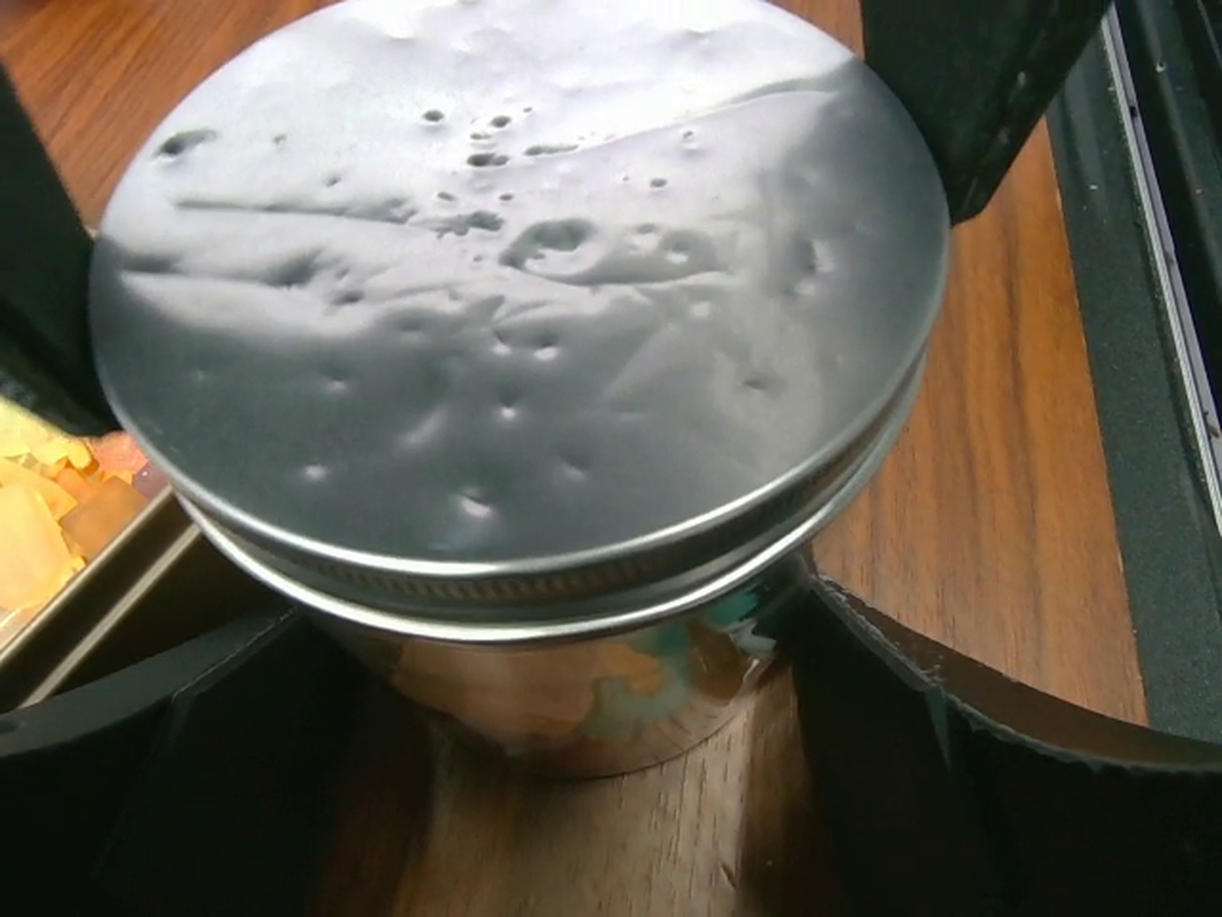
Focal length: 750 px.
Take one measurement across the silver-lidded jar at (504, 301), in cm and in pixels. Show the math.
Real size ≈ 8.3 cm
Opposite edges: (174, 112), (848, 499)
Size in pixels = √((848 − 174)² + (499 − 112)²) = 777 px
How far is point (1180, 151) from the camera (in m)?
0.220
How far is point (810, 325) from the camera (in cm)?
6.3
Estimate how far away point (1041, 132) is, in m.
0.227
